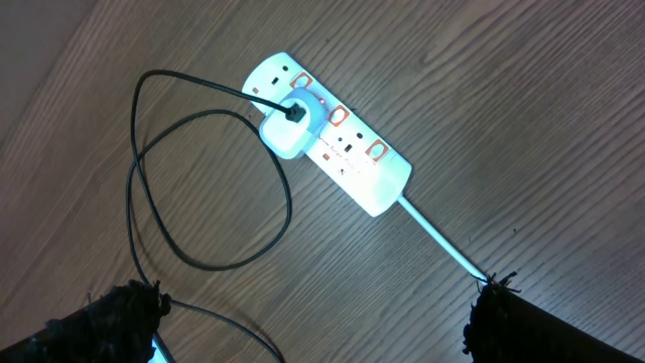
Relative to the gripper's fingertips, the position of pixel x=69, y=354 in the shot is lower.
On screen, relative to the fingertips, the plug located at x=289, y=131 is higher.
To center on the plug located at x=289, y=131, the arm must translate left.
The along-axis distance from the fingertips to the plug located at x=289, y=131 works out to 23.7 cm.
